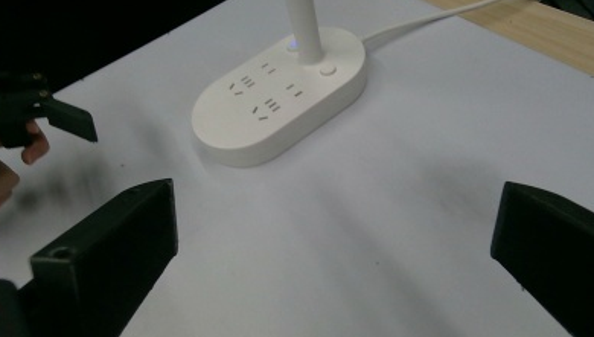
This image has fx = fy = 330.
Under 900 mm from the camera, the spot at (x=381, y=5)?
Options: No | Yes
Yes
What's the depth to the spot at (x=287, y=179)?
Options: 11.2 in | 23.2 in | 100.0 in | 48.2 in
11.2 in
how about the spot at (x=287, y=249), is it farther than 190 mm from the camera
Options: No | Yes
Yes
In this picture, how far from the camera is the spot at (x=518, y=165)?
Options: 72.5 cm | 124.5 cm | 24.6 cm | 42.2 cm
24.6 cm
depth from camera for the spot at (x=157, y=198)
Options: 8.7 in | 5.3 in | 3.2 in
3.2 in
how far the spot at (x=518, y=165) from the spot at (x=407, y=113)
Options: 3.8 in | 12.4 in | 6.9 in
3.8 in
